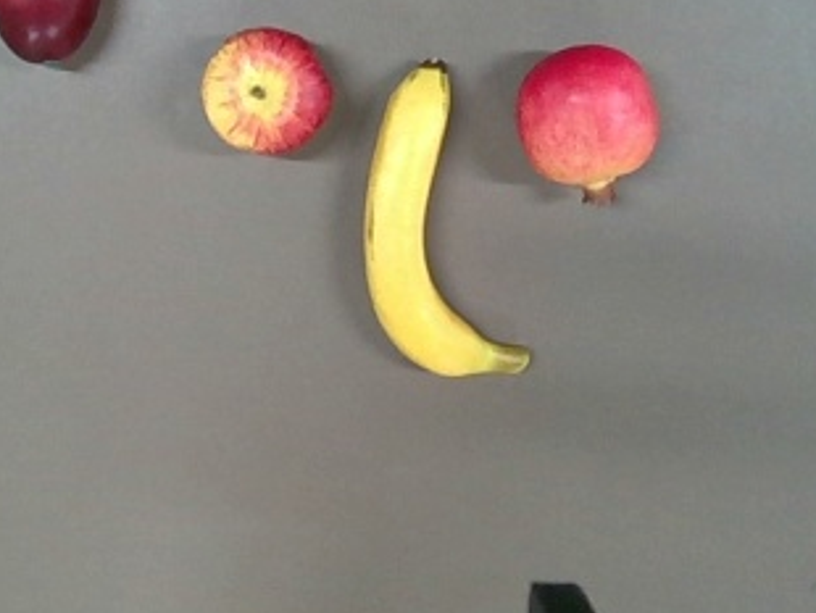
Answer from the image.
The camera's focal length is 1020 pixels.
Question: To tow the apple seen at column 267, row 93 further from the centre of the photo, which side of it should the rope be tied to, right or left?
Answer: Left

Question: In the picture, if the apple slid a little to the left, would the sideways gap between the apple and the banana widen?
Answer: Yes

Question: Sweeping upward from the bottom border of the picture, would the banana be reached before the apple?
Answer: Yes

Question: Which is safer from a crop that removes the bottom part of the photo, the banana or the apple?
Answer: The apple

